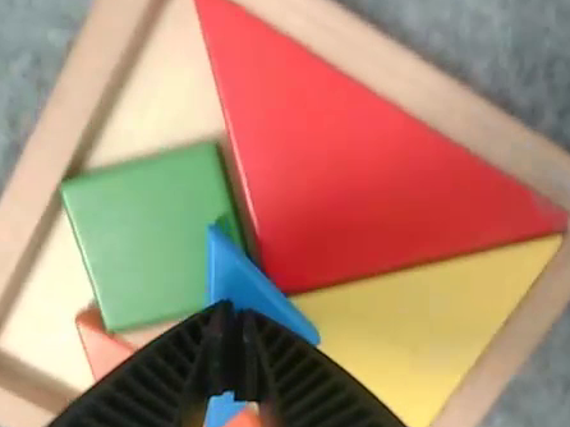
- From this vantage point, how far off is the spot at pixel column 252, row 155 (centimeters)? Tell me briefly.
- Measured from the camera, the spot at pixel column 252, row 155 is 12.4cm away.
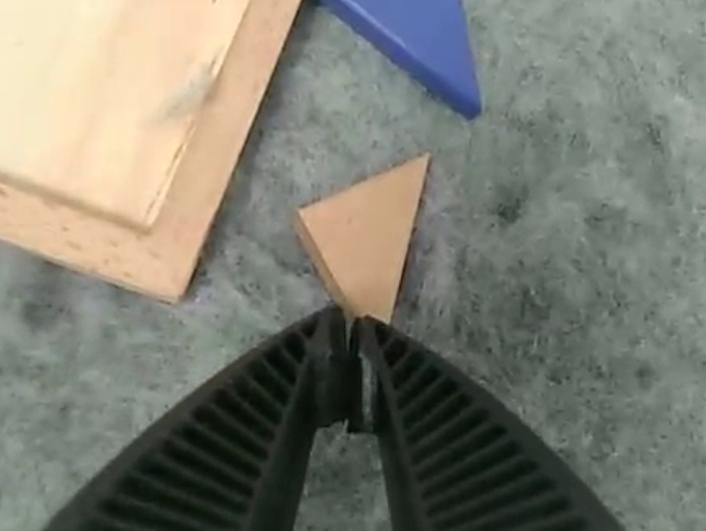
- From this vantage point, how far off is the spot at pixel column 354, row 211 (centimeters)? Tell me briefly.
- Measured from the camera, the spot at pixel column 354, row 211 is 15.5cm away.
